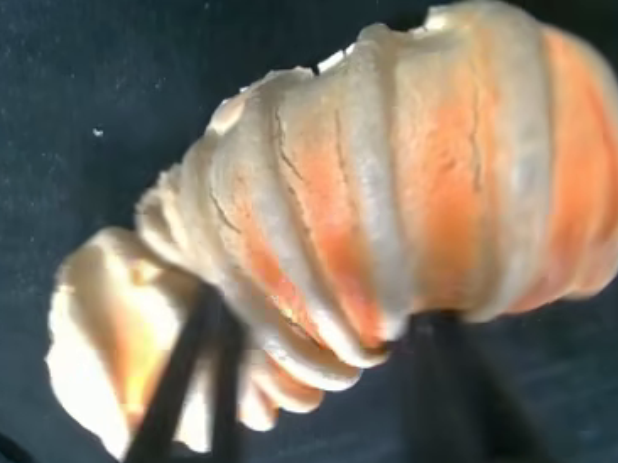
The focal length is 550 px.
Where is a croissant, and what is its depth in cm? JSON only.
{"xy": [407, 181], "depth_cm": 8.0}
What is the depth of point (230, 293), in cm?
9.9
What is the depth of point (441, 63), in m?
0.08
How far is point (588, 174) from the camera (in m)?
0.08
